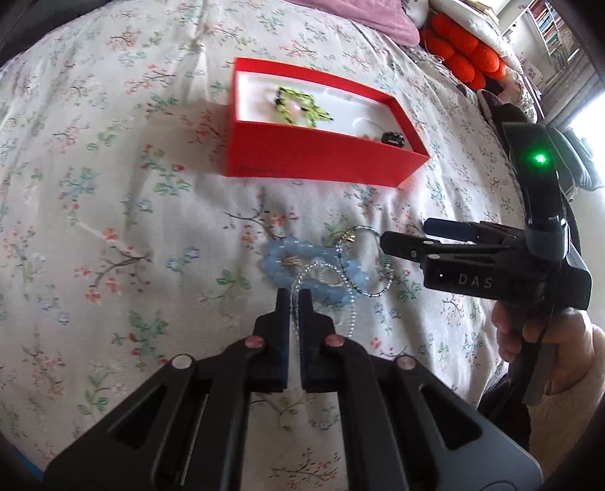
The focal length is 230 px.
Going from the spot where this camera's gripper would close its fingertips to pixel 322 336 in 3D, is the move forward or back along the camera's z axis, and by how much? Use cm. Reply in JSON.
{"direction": "back", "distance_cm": 4.4}

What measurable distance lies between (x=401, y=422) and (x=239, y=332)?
0.362 ft

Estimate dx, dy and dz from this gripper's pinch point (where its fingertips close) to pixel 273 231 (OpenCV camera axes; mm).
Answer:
(-13, -39, 38)

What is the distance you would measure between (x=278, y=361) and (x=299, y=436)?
0.103 meters

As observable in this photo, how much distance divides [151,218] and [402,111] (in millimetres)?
257

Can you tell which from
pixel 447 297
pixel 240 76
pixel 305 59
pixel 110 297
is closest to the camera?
pixel 110 297

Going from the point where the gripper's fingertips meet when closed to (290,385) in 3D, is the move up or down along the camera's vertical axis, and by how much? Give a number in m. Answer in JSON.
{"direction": "down", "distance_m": 0.063}

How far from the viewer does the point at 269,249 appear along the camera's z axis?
163 millimetres

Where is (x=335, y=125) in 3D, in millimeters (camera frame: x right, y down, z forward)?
(37, -97, 183)

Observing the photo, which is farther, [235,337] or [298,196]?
[298,196]

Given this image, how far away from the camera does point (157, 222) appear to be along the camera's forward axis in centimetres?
13.8

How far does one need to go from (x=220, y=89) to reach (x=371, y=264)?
226 millimetres

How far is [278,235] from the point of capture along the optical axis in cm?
16.9

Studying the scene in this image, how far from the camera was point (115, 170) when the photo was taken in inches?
5.28

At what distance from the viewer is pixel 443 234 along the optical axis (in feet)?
0.660

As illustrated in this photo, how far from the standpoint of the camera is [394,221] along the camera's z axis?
21.0 cm

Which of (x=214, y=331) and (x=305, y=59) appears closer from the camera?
(x=214, y=331)

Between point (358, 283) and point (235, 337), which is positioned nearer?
point (235, 337)

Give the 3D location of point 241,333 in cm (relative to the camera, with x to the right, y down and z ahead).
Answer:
(-3.3, 6.1, 13.6)

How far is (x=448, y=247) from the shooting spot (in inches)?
4.72

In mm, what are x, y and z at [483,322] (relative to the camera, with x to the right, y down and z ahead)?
(249, 110, 212)

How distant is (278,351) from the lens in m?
0.078

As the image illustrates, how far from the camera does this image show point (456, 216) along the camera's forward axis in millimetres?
260

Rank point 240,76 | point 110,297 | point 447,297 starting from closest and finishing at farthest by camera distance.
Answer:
point 110,297, point 240,76, point 447,297

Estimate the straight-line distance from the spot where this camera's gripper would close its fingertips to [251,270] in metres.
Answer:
0.038

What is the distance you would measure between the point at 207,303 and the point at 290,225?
82mm

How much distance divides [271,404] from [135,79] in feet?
1.063
